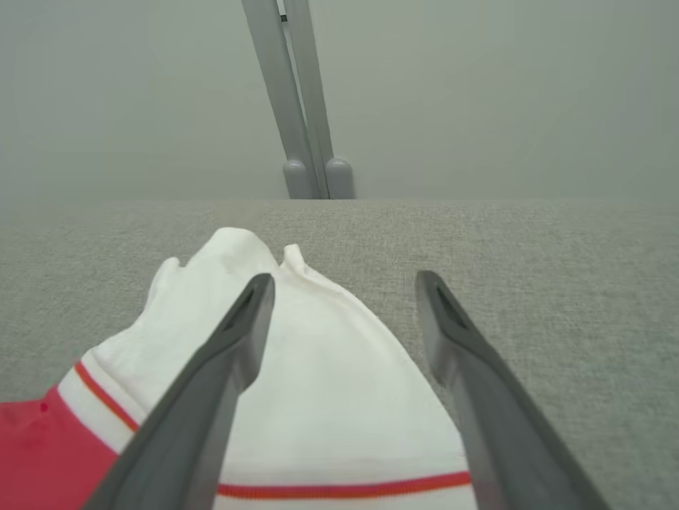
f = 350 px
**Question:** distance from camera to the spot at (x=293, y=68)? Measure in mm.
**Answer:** about 445 millimetres

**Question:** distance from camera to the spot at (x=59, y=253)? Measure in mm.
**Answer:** about 231 millimetres

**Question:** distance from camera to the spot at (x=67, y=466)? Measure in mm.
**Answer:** about 117 millimetres

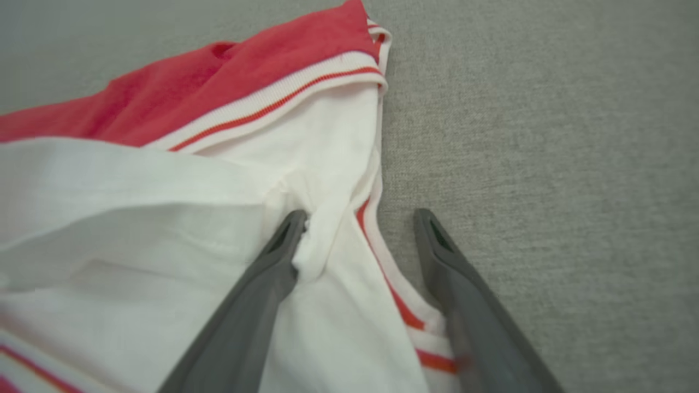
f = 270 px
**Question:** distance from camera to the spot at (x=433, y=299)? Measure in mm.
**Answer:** about 83 millimetres

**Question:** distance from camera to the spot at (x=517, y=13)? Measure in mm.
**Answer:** about 145 millimetres

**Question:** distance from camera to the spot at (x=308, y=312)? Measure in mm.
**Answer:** about 84 millimetres

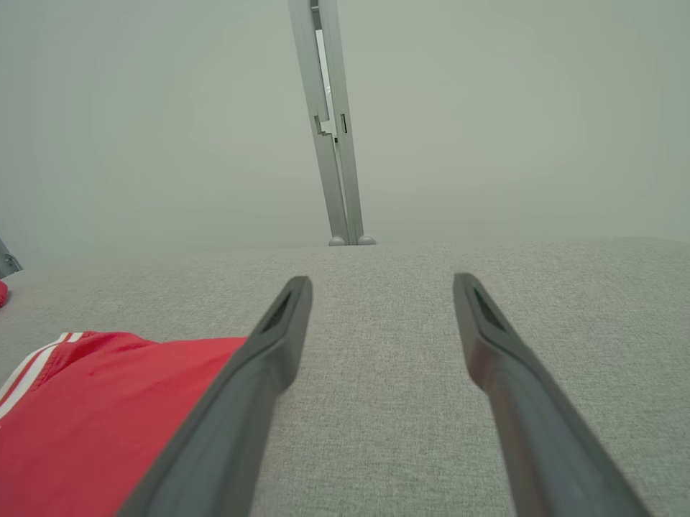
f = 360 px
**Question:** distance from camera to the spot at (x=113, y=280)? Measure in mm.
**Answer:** about 496 millimetres

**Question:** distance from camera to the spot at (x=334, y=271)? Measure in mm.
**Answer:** about 431 millimetres

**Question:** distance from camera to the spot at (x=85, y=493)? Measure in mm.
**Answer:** about 210 millimetres

